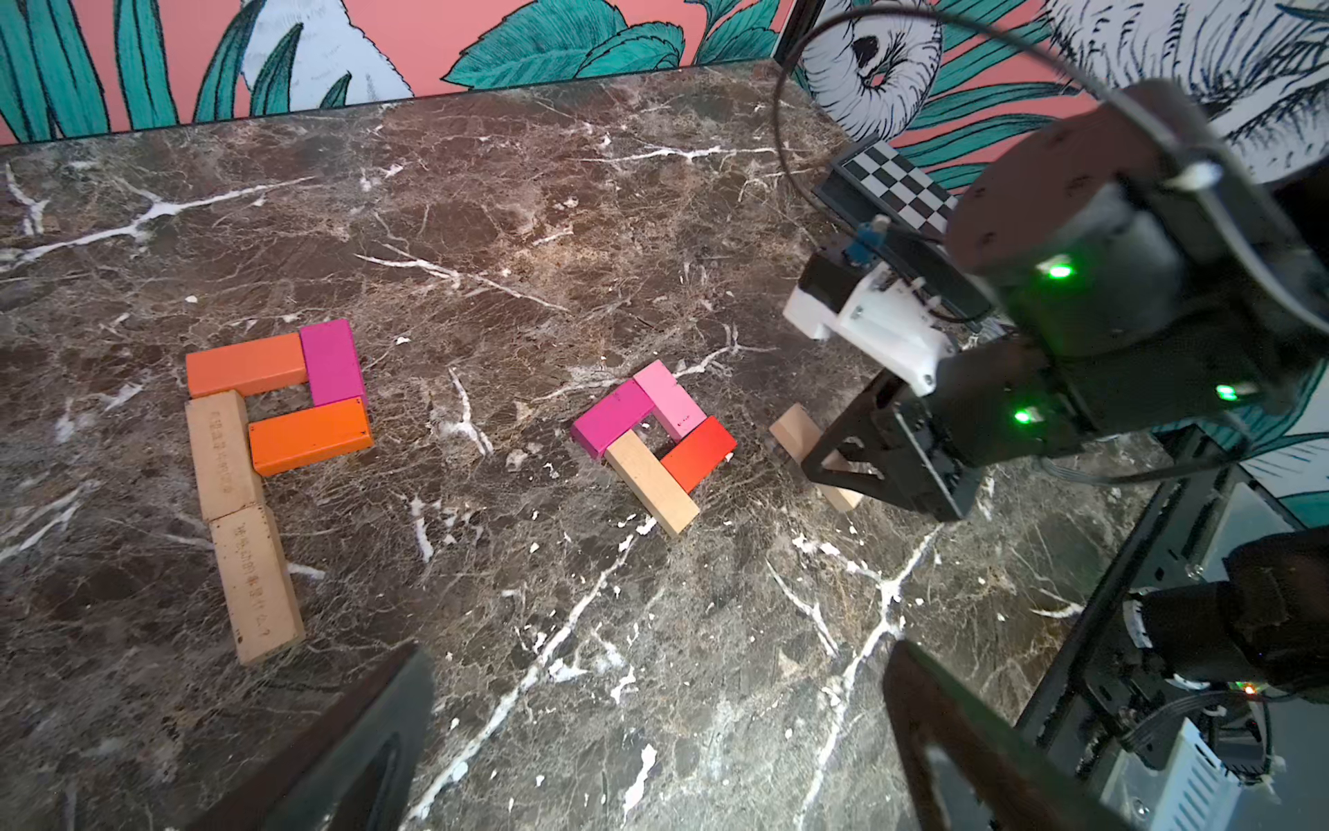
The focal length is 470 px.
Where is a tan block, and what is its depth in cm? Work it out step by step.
Location: (265, 621)
Opposite edges: (235, 512), (273, 651)
Span in the image = √((273 - 235)² + (651 - 512)²) = 144 px
True span ≈ 7.4 cm
Depth = focal length · true span / span in the image = 470 · 7.4 / 144 = 24.2 cm
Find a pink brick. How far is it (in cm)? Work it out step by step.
Location: (675, 410)
Opposite edges: (643, 369), (692, 430)
Span in the image = √((692 - 643)² + (430 - 369)²) = 78 px
True span ≈ 6.0 cm
Depth = focal length · true span / span in the image = 470 · 6.0 / 78 = 36.2 cm
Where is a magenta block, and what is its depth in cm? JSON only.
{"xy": [325, 338], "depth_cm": 31.6}
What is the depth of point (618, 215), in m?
0.47
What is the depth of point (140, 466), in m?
0.27
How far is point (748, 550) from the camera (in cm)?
34.0
